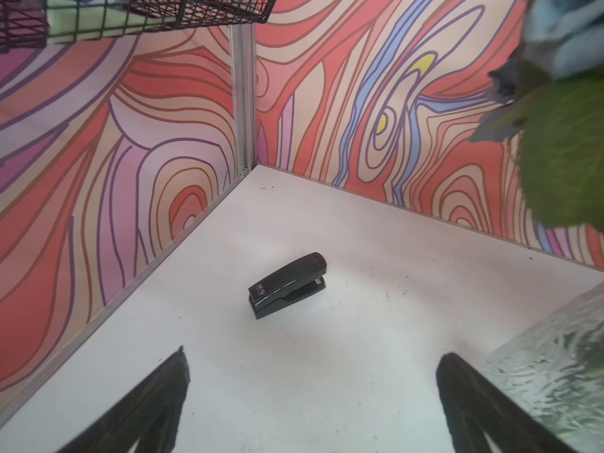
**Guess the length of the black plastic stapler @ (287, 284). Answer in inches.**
4.0 in

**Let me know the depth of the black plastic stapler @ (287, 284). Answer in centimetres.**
30.2 cm

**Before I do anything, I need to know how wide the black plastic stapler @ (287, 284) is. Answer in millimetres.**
49 mm

